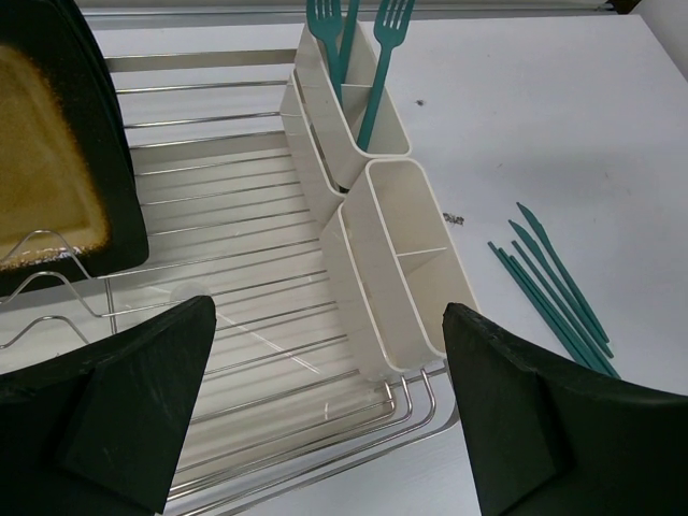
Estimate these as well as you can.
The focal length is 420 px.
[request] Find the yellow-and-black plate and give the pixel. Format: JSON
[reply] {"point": [43, 161]}
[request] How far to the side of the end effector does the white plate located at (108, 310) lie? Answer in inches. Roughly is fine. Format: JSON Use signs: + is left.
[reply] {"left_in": null}
